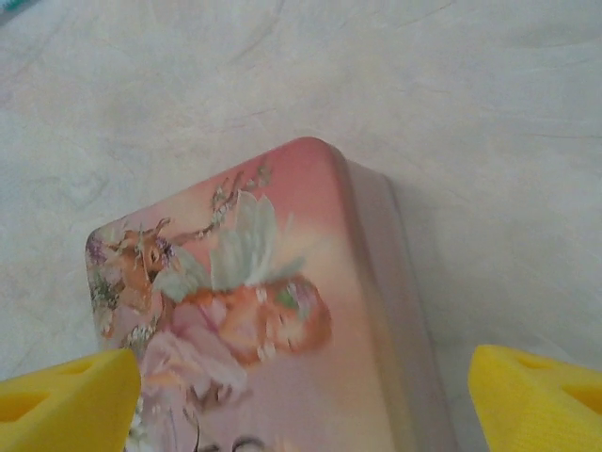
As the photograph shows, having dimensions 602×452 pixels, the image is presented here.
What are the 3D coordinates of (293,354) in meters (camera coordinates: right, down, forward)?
(-0.001, 0.053, 0.153)

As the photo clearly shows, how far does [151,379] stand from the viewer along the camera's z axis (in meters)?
0.20

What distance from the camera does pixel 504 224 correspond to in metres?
0.19

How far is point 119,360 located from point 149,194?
0.28 metres

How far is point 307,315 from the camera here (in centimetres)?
15.0

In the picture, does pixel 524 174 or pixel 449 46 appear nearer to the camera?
pixel 524 174

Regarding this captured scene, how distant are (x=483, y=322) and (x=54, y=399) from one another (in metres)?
0.19

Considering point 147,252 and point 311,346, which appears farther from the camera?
point 147,252

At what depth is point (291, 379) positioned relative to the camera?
15.3 centimetres

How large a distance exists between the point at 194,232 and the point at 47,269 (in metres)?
0.35

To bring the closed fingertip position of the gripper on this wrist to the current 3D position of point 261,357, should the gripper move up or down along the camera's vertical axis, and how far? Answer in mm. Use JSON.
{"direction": "down", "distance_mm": 22}

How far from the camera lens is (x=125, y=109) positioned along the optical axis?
1.189 feet

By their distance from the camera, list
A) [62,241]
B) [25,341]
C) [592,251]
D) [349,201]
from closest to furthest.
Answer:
[349,201]
[592,251]
[62,241]
[25,341]

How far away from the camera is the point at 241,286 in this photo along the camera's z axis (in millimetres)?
168

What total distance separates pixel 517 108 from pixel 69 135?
0.44m

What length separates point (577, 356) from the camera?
0.561 feet

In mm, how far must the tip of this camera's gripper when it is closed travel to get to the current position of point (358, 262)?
55

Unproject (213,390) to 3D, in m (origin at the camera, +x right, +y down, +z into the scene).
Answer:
(-0.040, 0.078, 0.176)

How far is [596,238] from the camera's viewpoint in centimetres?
16.8

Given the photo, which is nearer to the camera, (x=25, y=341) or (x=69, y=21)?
(x=69, y=21)

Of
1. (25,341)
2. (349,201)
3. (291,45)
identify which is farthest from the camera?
(25,341)

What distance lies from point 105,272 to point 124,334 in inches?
1.55

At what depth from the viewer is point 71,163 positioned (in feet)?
1.36

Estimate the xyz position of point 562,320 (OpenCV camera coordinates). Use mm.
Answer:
(127, 44, 174)

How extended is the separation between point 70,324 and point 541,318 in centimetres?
43.8

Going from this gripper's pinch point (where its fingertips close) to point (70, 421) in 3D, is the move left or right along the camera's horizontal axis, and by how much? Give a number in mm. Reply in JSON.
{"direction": "left", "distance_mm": 44}

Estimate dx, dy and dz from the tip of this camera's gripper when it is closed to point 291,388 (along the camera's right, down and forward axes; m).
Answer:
(-0.004, 0.032, 0.060)
